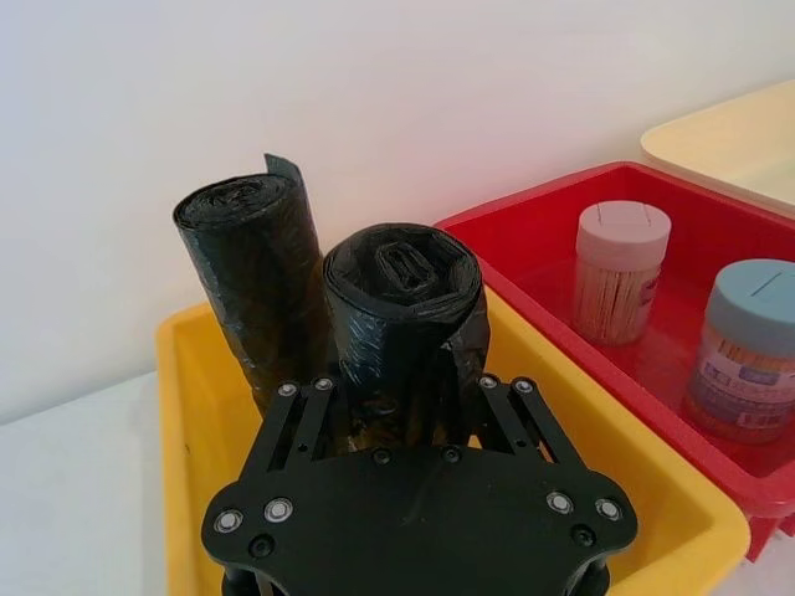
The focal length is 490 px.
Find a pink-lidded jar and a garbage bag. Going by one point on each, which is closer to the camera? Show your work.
Pink-lidded jar: at (622, 235), depth ~ 27.4 cm
Garbage bag: at (415, 323), depth ~ 12.1 cm
Comparison: 12.1 < 27.4
Answer: garbage bag
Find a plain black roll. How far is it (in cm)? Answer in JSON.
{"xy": [246, 229], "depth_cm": 16.4}
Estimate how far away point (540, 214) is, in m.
0.37
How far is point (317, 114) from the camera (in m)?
0.33
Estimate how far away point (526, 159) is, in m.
0.42
